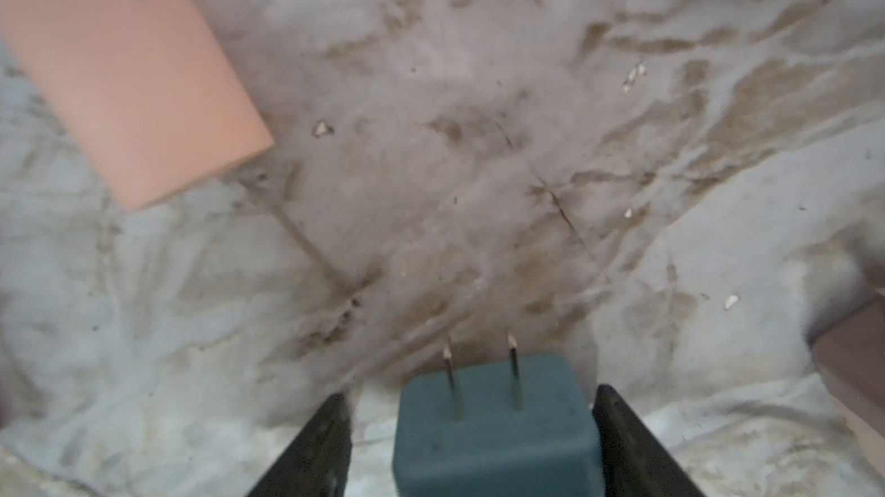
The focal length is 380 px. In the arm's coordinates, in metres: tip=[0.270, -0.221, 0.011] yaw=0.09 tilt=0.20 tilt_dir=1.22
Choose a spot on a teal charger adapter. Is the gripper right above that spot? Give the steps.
Teal charger adapter: pixel (496, 442)
Going straight down, the gripper lands at: (466, 409)
Error right in the picture ≈ 0.004 m
Error up in the picture ≈ 0.013 m, after correcting for the viewing angle (in raw pixels, the point is below the landing spot)
Picture right, in the arm's axes = (cos(yaw), sin(yaw)) = (cos(0.09), sin(0.09)) = (0.996, 0.090)
Picture up, in the arm's axes = (-sin(yaw), cos(yaw)) = (-0.090, 0.996)
Move = error right × picture right + error up × picture up = 0.004 × (0.996, 0.090) + 0.013 × (-0.090, 0.996) = (0.003, 0.013) m
New position = tip + move = (0.270, -0.221) + (0.003, 0.013) = (0.273, -0.208) m
Length of the move = √(0.003² + 0.013²) = 0.013 m
Lined up (within 0.02 m)? 0.013 < 0.02, so yes
